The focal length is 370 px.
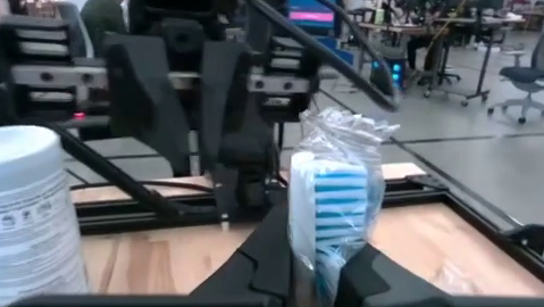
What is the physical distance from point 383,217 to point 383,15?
5.42 meters

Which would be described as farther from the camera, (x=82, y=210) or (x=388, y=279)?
(x=82, y=210)

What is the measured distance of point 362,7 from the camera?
5598mm

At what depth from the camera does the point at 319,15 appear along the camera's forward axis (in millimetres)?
900

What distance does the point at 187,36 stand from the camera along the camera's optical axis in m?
0.22

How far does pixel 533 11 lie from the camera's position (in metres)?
4.76

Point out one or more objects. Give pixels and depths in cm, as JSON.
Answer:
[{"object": "white wipes canister", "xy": [10, 230], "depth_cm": 34.1}, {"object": "blue toothbrush", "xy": [328, 212], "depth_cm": 7.3}]

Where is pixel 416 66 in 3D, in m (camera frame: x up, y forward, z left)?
(1.215, 5.215, -2.019)

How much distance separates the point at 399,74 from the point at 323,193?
524.1cm

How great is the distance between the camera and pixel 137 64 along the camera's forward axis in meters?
0.18

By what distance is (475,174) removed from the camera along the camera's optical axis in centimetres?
285.0

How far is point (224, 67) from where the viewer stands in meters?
0.20

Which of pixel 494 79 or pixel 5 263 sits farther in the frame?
pixel 494 79

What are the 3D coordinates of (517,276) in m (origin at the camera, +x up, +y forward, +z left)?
(-0.173, 0.521, -0.345)

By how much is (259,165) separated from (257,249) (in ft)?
1.72

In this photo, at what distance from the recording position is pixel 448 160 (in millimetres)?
3058

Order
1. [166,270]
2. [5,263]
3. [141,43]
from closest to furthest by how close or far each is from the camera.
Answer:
1. [141,43]
2. [5,263]
3. [166,270]

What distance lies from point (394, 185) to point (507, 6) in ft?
15.59
